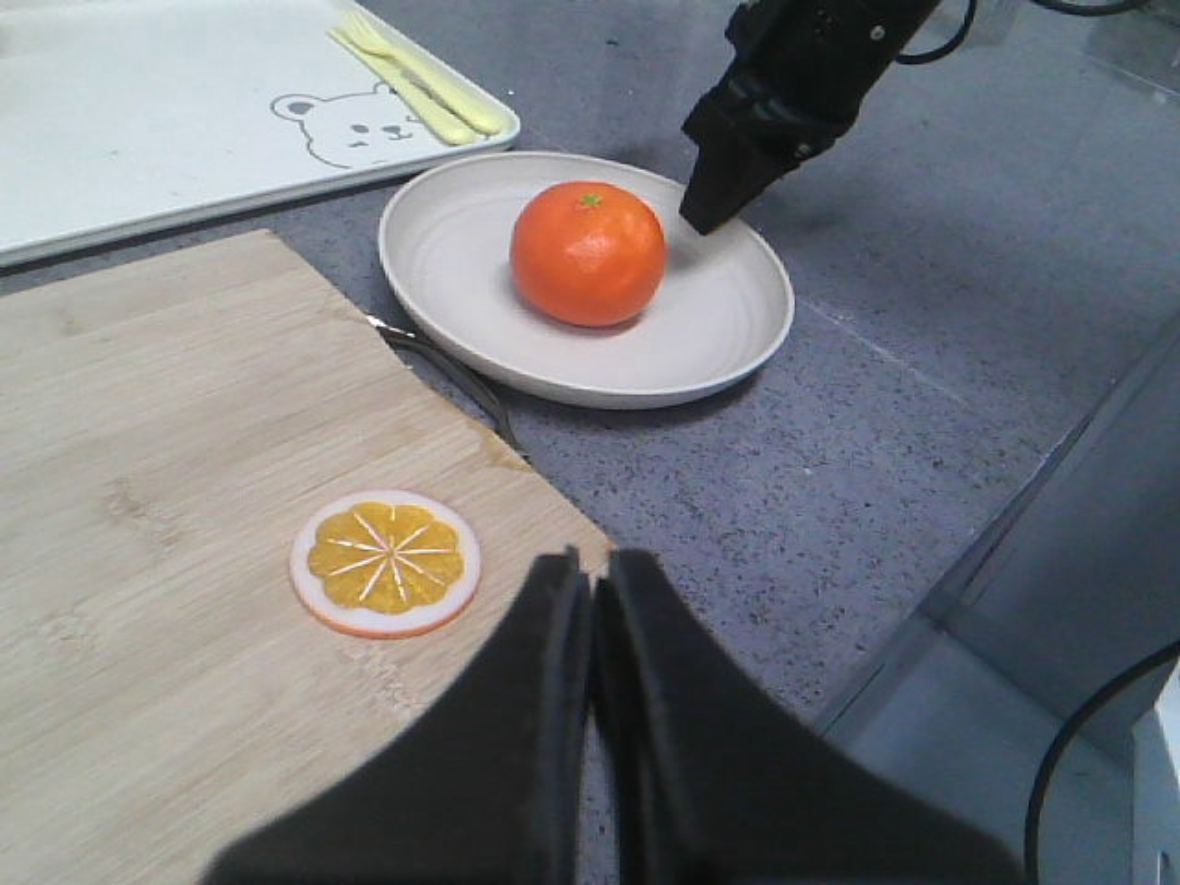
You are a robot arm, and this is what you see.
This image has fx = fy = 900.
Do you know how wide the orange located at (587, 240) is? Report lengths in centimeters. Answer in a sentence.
The real width of the orange located at (587, 240) is roughly 7.1 centimeters.
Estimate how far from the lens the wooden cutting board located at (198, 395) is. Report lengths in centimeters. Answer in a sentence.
The wooden cutting board located at (198, 395) lies at roughly 32.9 centimeters from the camera.
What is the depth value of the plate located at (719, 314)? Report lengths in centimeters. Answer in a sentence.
Looking through the camera, the plate located at (719, 314) is about 45.7 centimeters away.
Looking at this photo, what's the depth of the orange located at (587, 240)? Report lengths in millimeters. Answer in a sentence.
The orange located at (587, 240) has a depth from the camera of 393 millimeters.
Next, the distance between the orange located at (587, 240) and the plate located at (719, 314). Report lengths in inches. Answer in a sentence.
The distance from the orange located at (587, 240) to the plate located at (719, 314) is 3.8 inches.
